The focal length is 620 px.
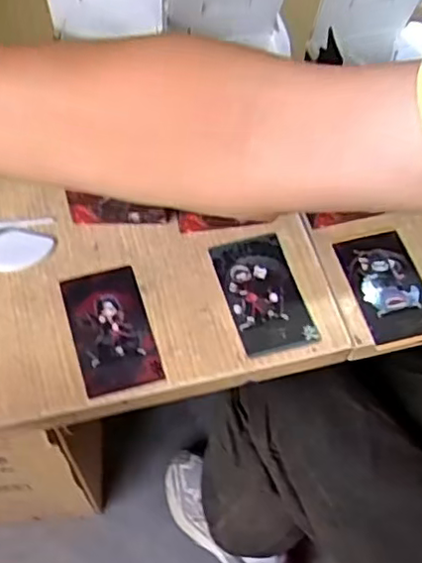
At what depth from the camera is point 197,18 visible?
0.42m

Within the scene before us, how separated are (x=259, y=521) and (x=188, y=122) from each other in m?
0.59

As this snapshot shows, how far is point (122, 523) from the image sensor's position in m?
1.09

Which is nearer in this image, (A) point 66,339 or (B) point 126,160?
(B) point 126,160

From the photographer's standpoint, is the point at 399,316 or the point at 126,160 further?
the point at 399,316

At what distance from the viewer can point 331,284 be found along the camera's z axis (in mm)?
485

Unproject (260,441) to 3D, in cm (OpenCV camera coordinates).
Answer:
(5.2, 17.1, 64.2)

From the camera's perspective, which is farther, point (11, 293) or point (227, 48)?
point (11, 293)

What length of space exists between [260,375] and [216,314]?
0.06 m

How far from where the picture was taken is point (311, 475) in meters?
0.58

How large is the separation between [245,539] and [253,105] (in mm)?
695

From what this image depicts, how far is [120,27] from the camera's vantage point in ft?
1.47

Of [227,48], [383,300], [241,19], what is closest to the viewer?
[227,48]

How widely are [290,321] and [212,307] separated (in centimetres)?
6.1

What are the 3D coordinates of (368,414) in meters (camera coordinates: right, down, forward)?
(0.151, 0.129, 0.585)

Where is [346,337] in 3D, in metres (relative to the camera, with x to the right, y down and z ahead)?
(0.101, 0.043, 0.463)

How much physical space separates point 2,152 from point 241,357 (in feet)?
0.70

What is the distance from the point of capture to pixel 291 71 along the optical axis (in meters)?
0.30

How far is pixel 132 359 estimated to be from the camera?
0.45 meters

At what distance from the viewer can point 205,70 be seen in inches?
12.02

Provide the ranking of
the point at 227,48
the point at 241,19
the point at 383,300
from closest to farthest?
the point at 227,48 → the point at 241,19 → the point at 383,300

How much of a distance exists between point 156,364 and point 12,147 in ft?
0.60

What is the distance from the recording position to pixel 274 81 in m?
0.30
